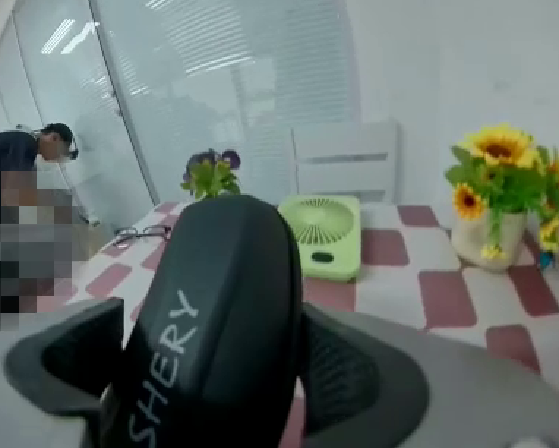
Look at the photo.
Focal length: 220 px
**Question:** how about the point at [407, 207], is it farther than 30 cm from the camera
Yes or no?
**Answer:** Yes.

**Question:** I want to know how far the point at [114, 136] is from the camera. Measure in cm.
**Answer:** 93.8 cm.

**Question:** Estimate depth: the point at [41, 57]. Measure in cm.
**Answer:** 66.5 cm.

